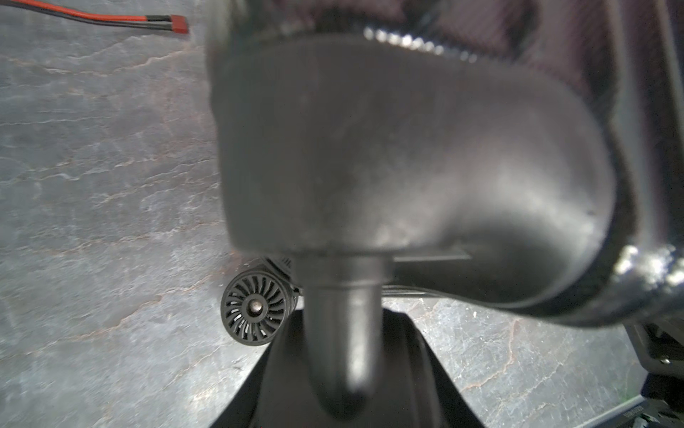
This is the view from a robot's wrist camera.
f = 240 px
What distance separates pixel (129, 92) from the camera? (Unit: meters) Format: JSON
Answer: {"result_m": 0.203}
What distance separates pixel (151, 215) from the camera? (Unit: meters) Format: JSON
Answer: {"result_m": 0.197}
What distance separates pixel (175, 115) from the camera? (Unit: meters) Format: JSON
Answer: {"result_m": 0.212}
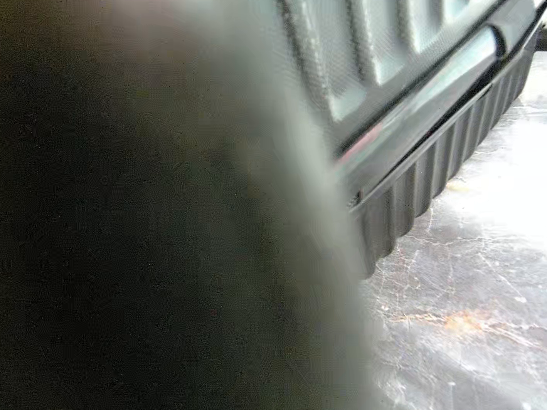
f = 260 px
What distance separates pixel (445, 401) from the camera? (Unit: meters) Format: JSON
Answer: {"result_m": 0.131}
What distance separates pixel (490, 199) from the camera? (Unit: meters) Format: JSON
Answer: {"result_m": 0.193}
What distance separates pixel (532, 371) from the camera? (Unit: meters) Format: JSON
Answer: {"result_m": 0.130}
